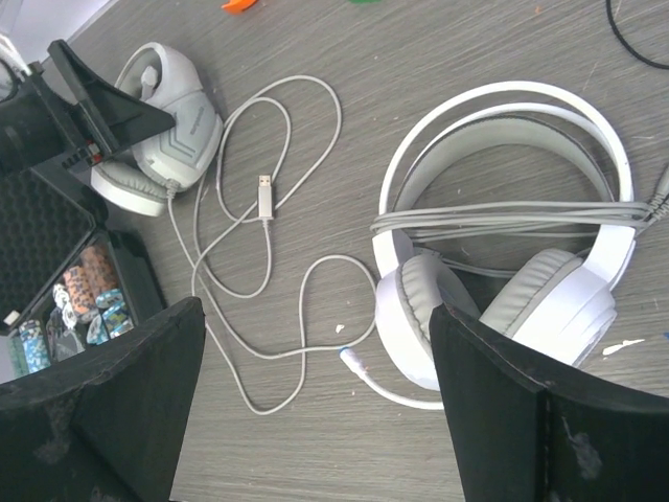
Which side of the white headset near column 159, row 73 would you tap to send it toward the middle of the picture, left or right?
Left.
If a right-to-left scan line sweeps across the photo, does it pass the gripper after or before the white headset?
Before.
